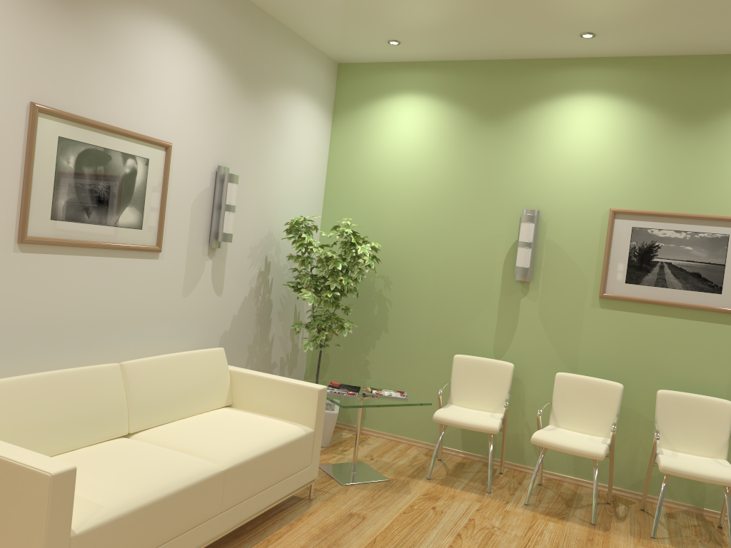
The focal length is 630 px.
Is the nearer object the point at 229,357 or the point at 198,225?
the point at 198,225

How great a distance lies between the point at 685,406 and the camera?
4.51 metres

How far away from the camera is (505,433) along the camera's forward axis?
4.86 meters

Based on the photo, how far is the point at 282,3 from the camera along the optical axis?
4575 mm

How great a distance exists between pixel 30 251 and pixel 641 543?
3.96 m

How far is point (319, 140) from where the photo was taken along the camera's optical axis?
574cm

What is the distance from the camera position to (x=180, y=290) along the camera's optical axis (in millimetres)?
4265

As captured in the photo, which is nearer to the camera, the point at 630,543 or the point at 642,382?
the point at 630,543

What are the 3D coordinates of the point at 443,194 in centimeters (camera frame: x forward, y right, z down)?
(545, 67, -69)

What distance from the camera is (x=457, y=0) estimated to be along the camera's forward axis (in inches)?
165

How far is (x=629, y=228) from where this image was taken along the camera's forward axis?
15.9 ft

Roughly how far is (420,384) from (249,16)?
10.7ft

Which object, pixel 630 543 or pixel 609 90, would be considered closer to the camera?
pixel 630 543

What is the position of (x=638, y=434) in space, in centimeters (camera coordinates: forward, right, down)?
(480, 207, 122)

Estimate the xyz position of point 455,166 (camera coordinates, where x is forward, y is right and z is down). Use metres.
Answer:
(5.42, 0.77, -0.92)

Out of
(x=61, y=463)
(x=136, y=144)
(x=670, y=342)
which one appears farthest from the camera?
(x=670, y=342)

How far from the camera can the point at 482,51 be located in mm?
5113

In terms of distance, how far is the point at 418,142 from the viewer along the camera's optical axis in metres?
5.56

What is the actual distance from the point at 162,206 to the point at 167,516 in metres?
1.97

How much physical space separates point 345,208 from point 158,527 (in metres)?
3.61

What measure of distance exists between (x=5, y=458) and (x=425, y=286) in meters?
3.74

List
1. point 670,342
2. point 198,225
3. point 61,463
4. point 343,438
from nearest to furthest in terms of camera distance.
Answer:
point 61,463
point 198,225
point 670,342
point 343,438

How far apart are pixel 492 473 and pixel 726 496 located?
1627mm
